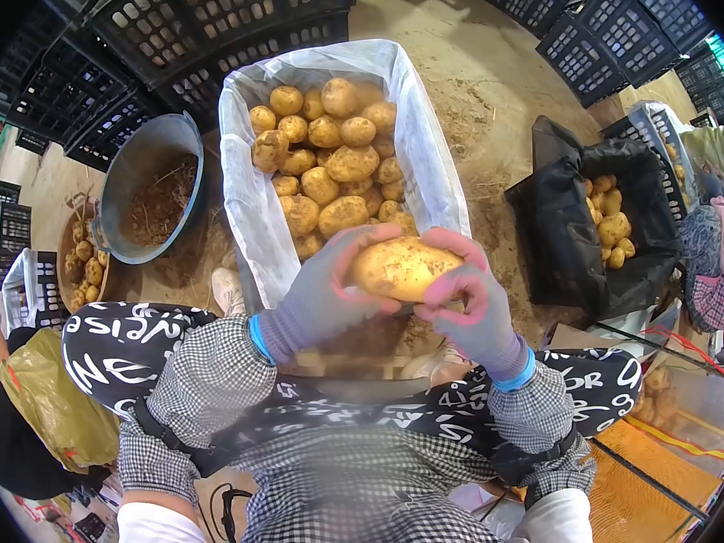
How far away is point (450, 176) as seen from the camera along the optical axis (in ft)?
1.33

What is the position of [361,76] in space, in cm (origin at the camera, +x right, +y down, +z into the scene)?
(-0.3, -42.2, 49.6)

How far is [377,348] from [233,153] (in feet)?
1.75

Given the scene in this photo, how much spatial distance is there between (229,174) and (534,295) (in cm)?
78.4

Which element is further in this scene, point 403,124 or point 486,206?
point 486,206

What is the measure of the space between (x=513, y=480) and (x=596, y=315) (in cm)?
40.0

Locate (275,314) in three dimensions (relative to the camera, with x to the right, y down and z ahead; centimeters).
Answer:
(-8.2, 4.0, 25.3)

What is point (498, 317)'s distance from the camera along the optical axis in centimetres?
24.0

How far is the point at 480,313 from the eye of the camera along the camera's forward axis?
23.6cm

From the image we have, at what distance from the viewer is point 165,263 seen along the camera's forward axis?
675mm

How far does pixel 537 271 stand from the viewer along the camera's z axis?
0.65 m

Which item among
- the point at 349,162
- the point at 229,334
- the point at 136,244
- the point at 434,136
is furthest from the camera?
the point at 136,244

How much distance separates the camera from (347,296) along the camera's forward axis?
0.822 ft

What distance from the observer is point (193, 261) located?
0.70 metres

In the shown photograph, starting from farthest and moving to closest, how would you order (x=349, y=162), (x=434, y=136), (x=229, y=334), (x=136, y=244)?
(x=136, y=244), (x=349, y=162), (x=434, y=136), (x=229, y=334)

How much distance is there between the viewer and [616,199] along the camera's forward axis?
0.59 meters

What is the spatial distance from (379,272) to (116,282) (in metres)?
0.96

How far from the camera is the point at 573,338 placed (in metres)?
0.54

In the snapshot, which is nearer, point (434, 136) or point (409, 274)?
point (409, 274)

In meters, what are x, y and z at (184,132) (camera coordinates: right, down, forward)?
(-0.488, -0.383, 0.580)

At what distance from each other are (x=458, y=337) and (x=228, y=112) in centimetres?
50.5

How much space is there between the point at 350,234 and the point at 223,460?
0.976ft

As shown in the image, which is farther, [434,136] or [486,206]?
[486,206]
